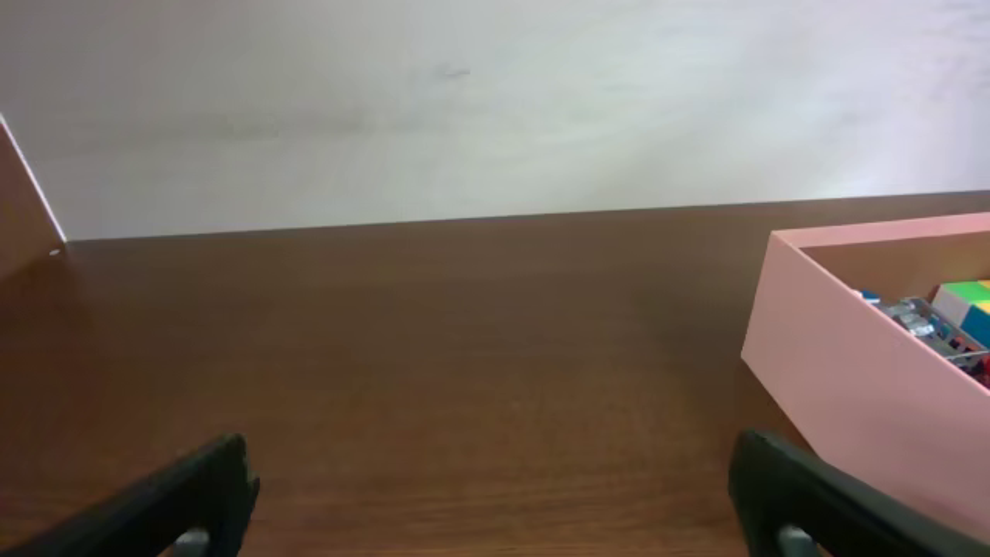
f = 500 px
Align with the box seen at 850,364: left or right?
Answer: right
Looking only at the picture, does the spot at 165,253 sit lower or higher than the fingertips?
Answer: higher
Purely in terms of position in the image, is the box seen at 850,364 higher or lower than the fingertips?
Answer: higher
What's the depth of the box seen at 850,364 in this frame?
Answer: approximately 26.6 cm
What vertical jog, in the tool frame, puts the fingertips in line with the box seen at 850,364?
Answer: down by 8.6 cm
